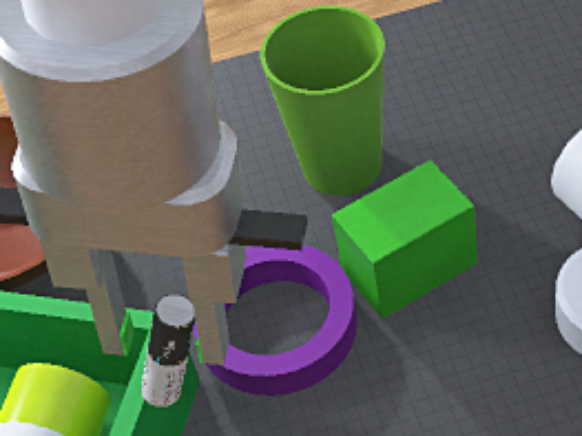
Input: In this picture, how far from the camera is the spot at pixel [563, 47]? A rough figure will do.
Output: roughly 1018 mm
Input: What depth does the camera see the block at [406, 237] at? A rough figure will do.
Output: roughly 845 mm
Input: Compute the norm of the vector from the spot at pixel [189, 401] to the block at [406, 237]. A rough figure will do.
Output: roughly 173 mm
Input: Find the distance between the cup at [330, 118] and the camera. A rough figure will do.
Output: roughly 883 mm
Input: If I drew a straight line from the cup at [330, 118] to the spot at pixel [111, 14], how long would it be? A rough figure will do.
Output: roughly 447 mm
Input: Measured from the camera, is the spot at pixel [308, 209] farther than the spot at pixel [25, 211]? Reply YES or NO.
Output: YES
Input: What's the distance to the spot at pixel [111, 14] from the camera position? A rough figure will do.
Output: roughly 443 mm
